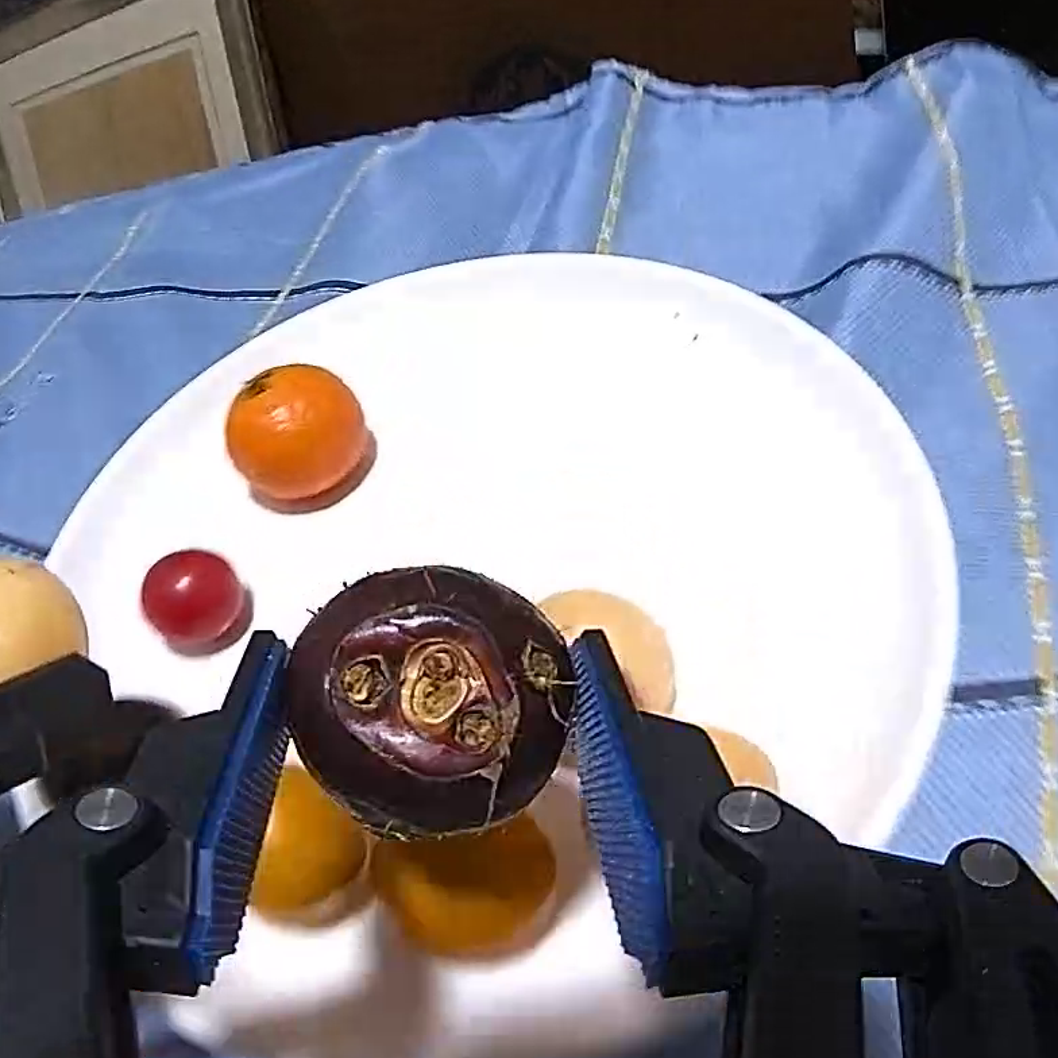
- the red round fruit @ (190, 593) real width: 3 cm
- depth reading for the white dish: 25 cm
